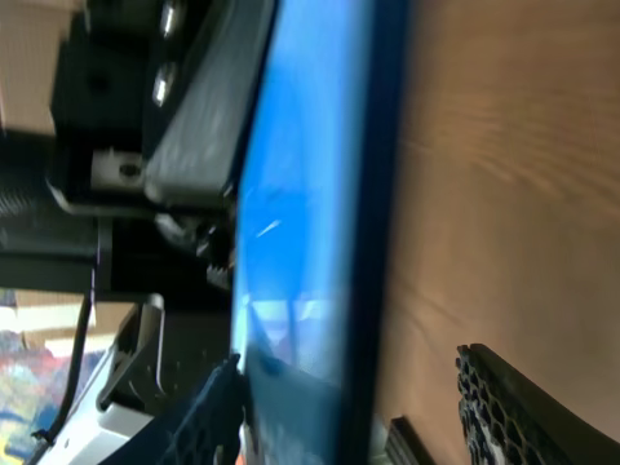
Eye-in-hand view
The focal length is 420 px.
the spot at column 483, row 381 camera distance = 81 mm
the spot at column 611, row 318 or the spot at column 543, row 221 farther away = The spot at column 543, row 221
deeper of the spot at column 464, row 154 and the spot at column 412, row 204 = The spot at column 412, row 204
